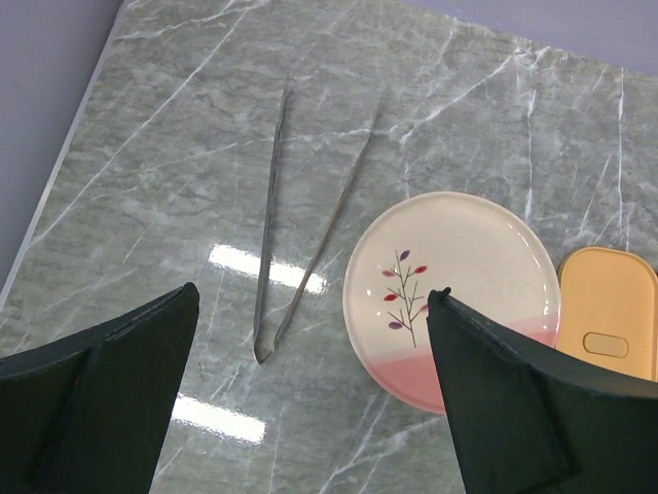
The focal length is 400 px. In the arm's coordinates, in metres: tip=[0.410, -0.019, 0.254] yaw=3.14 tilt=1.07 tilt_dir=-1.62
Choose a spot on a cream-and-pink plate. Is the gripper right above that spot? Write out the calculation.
Cream-and-pink plate: at (437, 241)
Where the gripper would land: (303, 313)
Offset right in the image: about 0.129 m
Offset up in the image: about 0.071 m
Image right, in the arm's axes = (cos(yaw), sin(yaw)) = (cos(3.14), sin(3.14)) = (-1.000, 0.002)
Image up, in the arm's axes = (-sin(yaw), cos(yaw)) = (-0.002, -1.000)
Move = offset right * image right + offset up * image up = 0.129 * (-1.000, 0.002) + 0.071 * (-0.002, -1.000) = (-0.129, -0.071) m
Target = tip + move = (0.410, -0.019) + (-0.129, -0.071) = (0.281, -0.090) m
Length of the move = sqrt((-0.129)^2 + (-0.071)^2) = 0.147 m
Lined up (within 0.02 m)? 0.147 >= 0.02, so no
